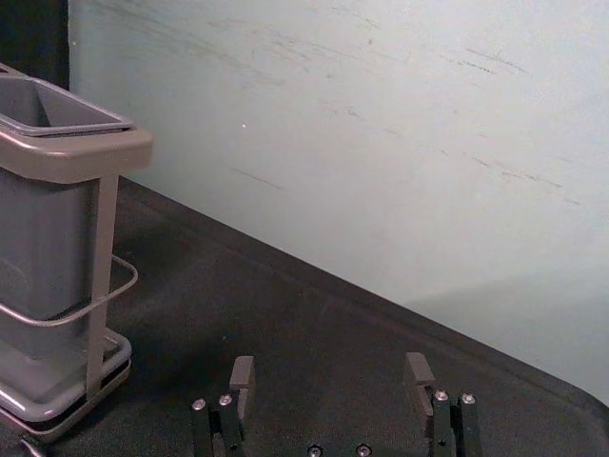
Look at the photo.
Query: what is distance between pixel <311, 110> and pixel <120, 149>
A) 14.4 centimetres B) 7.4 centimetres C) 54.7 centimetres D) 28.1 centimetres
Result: C
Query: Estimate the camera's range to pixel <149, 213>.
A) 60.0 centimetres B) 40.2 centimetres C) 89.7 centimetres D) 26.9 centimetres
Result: B
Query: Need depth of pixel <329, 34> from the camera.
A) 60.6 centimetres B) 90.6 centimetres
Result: A
